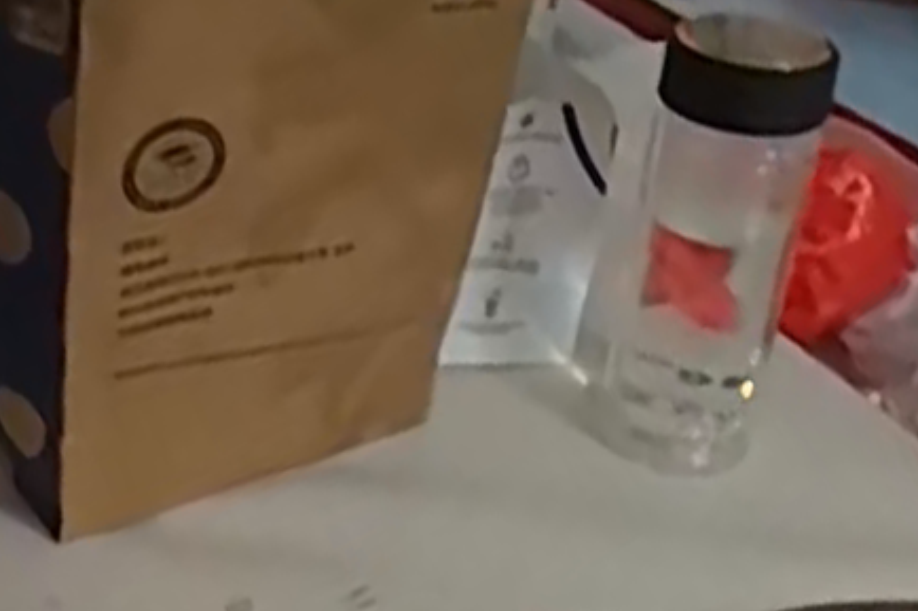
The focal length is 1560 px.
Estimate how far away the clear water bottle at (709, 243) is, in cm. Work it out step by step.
Endpoints: (761, 15), (642, 461)
Physical size ≈ 22.3 cm
Apparent size = √((761 - 642)² + (461 - 15)²) = 462 px
Distance = focal length · physical size / apparent size = 1560 · 22.3 / 462 = 75.3 cm
